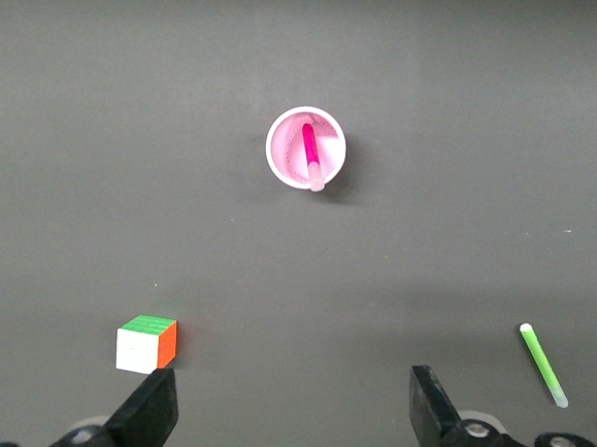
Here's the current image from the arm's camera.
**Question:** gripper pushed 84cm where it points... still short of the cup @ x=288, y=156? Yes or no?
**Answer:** No

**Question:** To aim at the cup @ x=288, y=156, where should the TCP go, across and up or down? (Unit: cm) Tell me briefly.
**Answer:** Move 3.2cm to the left and 14.4cm up to align with the cup @ x=288, y=156.

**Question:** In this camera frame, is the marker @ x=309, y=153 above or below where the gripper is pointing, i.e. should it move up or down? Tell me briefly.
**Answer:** Move up in the image.

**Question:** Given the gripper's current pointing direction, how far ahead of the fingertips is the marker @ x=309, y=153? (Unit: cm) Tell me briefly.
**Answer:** About 32.0cm along the axis.

